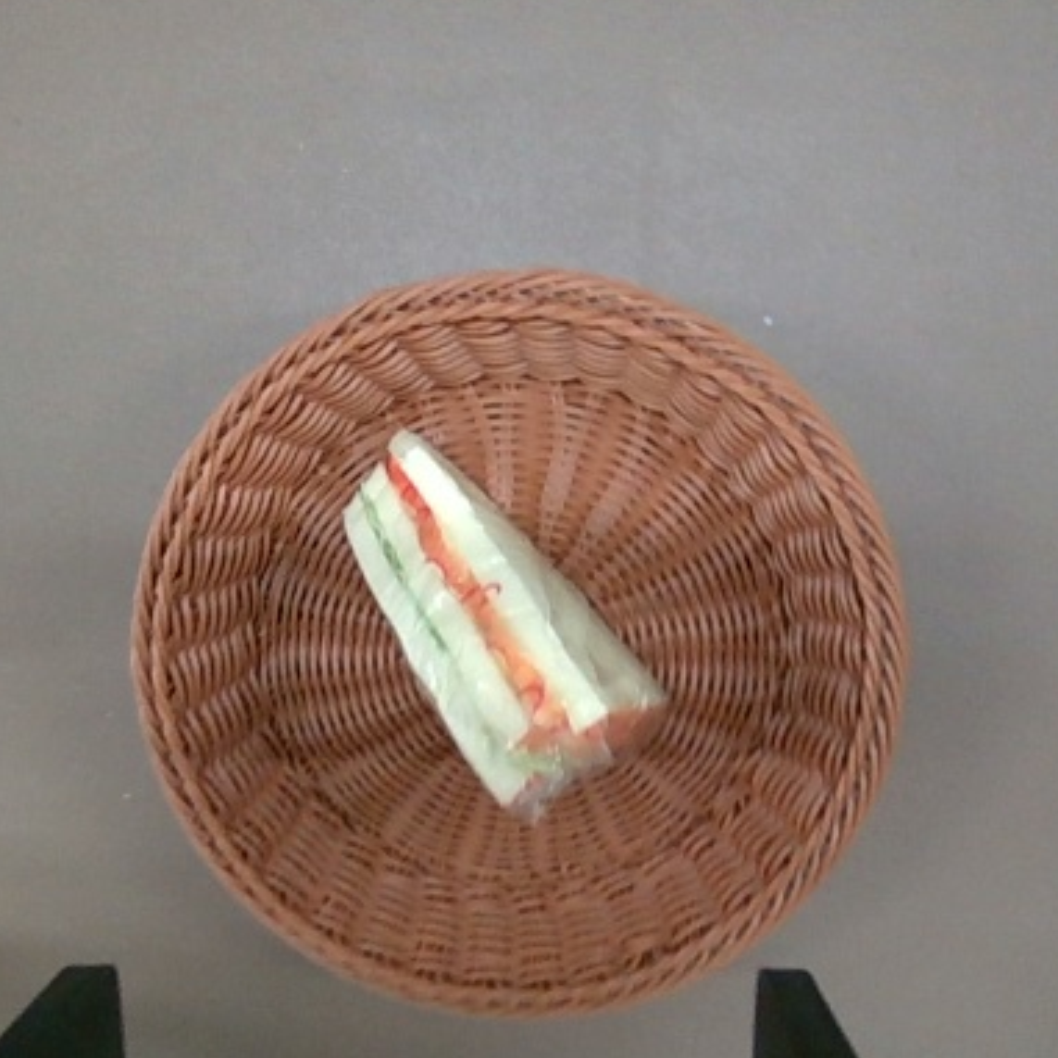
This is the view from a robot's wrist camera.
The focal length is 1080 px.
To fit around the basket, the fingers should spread 11 in.
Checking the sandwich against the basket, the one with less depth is the sandwich.
